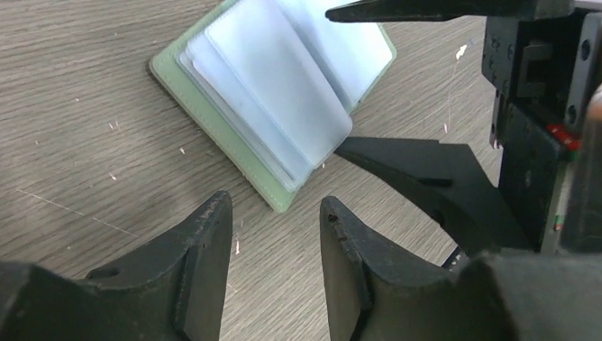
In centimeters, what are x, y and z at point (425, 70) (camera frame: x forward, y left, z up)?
(33.9, -10.7, 8.6)

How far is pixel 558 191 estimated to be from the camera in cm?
12.7

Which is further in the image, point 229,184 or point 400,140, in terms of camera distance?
point 400,140

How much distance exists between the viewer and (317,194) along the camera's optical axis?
0.797ft

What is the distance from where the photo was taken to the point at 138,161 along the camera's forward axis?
172 mm

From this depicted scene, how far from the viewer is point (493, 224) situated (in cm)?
15.6

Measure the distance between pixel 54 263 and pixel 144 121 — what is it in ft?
0.228

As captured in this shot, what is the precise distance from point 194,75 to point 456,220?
137 millimetres

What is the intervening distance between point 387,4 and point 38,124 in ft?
0.499

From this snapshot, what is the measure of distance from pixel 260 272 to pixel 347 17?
138 millimetres

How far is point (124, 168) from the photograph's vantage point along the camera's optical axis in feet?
0.549

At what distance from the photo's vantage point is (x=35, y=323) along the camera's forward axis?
0.115ft

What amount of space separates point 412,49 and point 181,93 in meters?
0.218

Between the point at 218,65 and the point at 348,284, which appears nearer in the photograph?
the point at 348,284

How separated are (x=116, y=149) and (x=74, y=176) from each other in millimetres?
20

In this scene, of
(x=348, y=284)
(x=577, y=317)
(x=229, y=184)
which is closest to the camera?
(x=577, y=317)

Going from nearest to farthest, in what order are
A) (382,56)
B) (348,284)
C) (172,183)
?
(348,284), (172,183), (382,56)

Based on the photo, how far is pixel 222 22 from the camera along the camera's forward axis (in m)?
0.193

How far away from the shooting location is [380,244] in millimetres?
95

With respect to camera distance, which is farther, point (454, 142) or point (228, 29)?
point (454, 142)

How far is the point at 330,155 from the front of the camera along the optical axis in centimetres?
25.4

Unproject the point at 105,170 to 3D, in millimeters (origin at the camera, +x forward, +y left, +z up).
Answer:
(162, 84, 0)

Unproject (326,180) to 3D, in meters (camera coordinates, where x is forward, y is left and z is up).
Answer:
(0.250, -0.016, -0.006)
